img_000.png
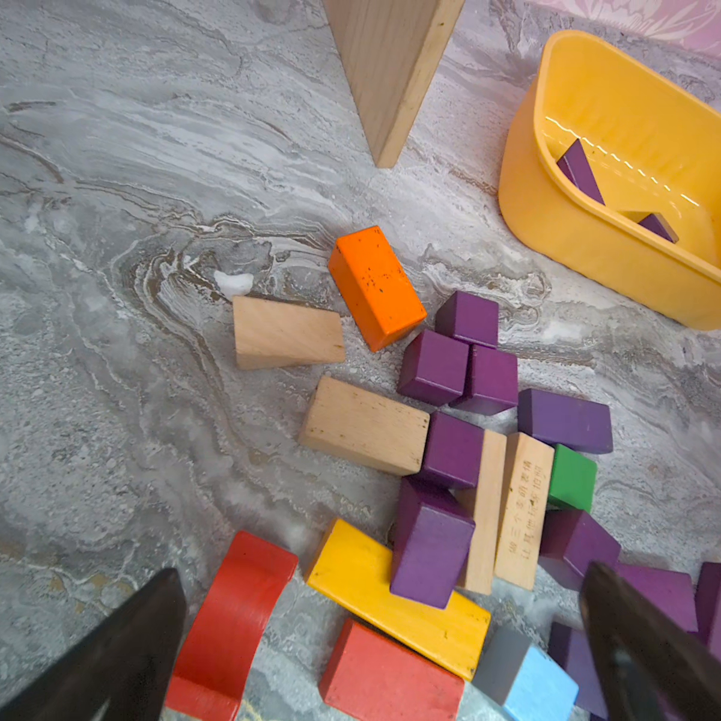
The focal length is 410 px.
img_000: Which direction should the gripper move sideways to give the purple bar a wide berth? left
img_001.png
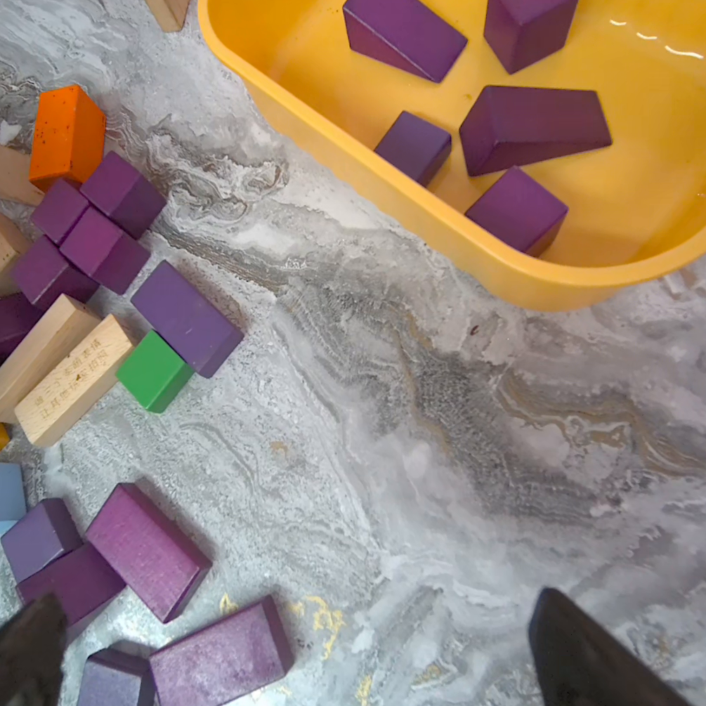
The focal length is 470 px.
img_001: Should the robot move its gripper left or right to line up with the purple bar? left
